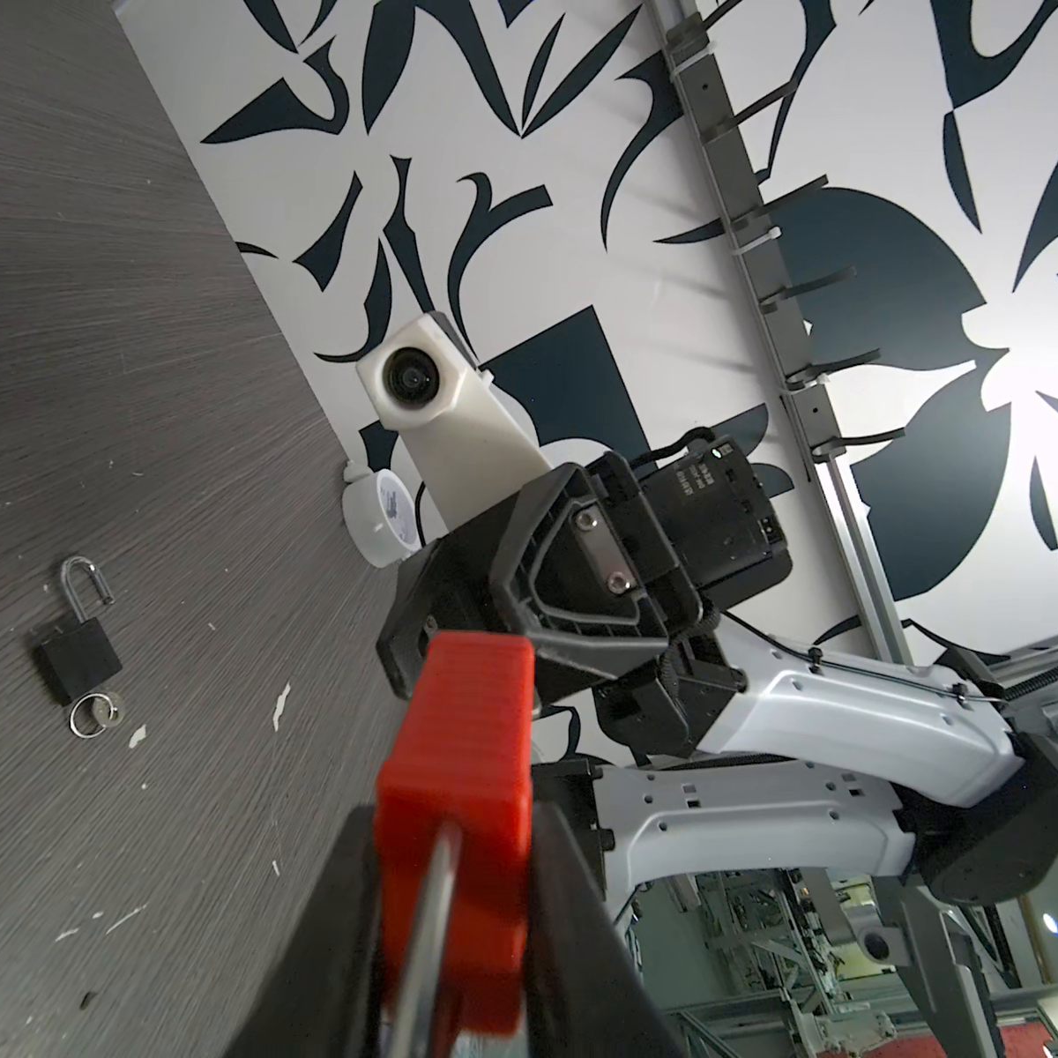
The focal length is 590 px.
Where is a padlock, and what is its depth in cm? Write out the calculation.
Position in the image: (77, 655)
Edges: (67, 558), (83, 696)
Apparent span = √((83 - 67)² + (696 - 558)²) = 139 px
Physical span ≈ 6.6 cm
Distance from the camera = focal length · physical span / apparent span = 590 · 6.6 / 139 = 28.0 cm
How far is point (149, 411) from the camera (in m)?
0.390
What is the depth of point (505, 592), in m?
0.146
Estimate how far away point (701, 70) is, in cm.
51.4
